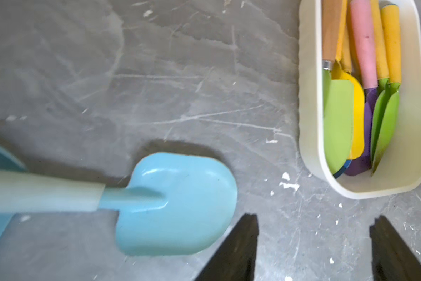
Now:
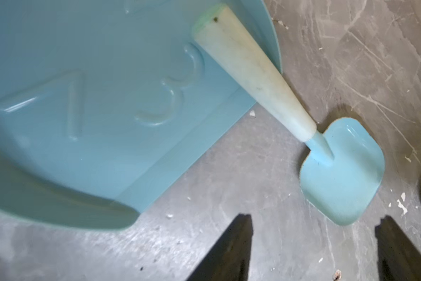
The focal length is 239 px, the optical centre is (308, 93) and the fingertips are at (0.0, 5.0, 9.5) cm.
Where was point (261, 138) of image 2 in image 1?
[53, 231]
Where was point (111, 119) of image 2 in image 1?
out of view
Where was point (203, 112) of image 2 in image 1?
out of view
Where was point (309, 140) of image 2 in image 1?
[100, 205]
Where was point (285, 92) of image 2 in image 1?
[21, 187]
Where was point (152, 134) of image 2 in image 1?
out of view
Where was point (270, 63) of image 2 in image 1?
out of view
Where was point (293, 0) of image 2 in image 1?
[16, 89]
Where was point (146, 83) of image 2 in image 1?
out of view
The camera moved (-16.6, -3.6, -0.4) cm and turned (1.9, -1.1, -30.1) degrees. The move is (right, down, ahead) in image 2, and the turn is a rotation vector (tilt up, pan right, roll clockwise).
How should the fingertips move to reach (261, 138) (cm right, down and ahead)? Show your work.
Same point in image 1: (53, 231)
Lens distortion: small
With the camera's turn undone = (53, 231) rotated by (-1.9, 1.1, 30.1) degrees = (24, 93)
Disparity in x = 24 - 261 = -237 px
Pixels from centre = 24 - 308 = -284 px
Depth = (focal length * move right - pixels from centre * move ahead) / disparity = (239 * (-16.6) - (-284) * (-0.4)) / (-237) = (-3967.4 - 113.6) / (-237) = -4081 / (-237) = 17.2 cm
Right of the camera ~ -3.4 cm
Down from the camera ~ 3.0 cm
From the fingertips = (right, down, depth) - fingertips = (-3.4, 3.0, 17.2) - (0.0, 5.0, 9.5) = (-3.4, -2.0, 7.7) cm
Between the fingers? no
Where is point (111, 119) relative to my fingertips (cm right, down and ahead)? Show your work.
Same point in image 1: out of view, so can't triangulate
Depth by eye ~ 12.3 cm
Right of the camera = (x - centre x) * depth / focal length = (111 - 308) * 12.3 / 239 = -10.1 cm
Down from the camera = (y - centre y) * depth / focal length = (119 - 93) * 12.3 / 239 = 1.3 cm
From the fingertips = (right, down, depth) - fingertips = (-10.1, 1.3, 12.3) - (0.0, 5.0, 9.5) = (-10.1, -3.7, 2.8) cm
Between the fingers? no
